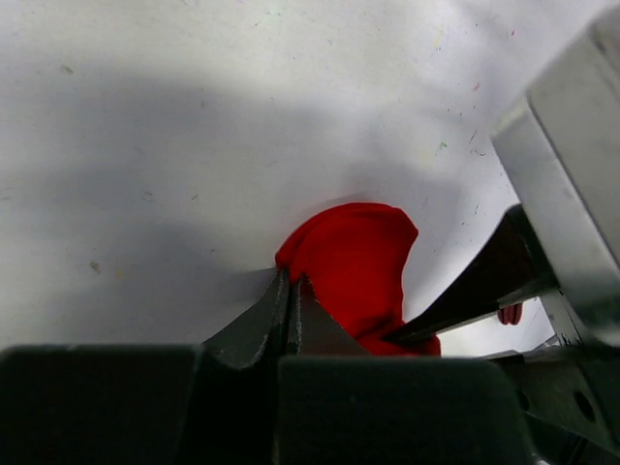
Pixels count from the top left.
> Work out which of the spot at pixel column 50, row 247 and the spot at pixel column 366, row 272 is closer to the camera. Answer in a sentence.
Between the spot at pixel column 50, row 247 and the spot at pixel column 366, row 272, the one more in the foreground is the spot at pixel column 50, row 247.
> Can you tell me whether the spot at pixel column 370, row 272 or the spot at pixel column 180, row 316 is closer to the camera? Answer in a sentence.
Between the spot at pixel column 370, row 272 and the spot at pixel column 180, row 316, the one that comes first in depth is the spot at pixel column 180, row 316.
> Any idea how far the spot at pixel column 370, row 272 is from the spot at pixel column 594, row 373 (centimeters)? Answer in a sentence.
The actual distance between the spot at pixel column 370, row 272 and the spot at pixel column 594, row 373 is close to 9.6 cm.
> What's the range from the camera to the spot at pixel column 267, row 139 (centimeters)? Answer in a sentence.
The camera sees the spot at pixel column 267, row 139 at a depth of 13.0 cm.
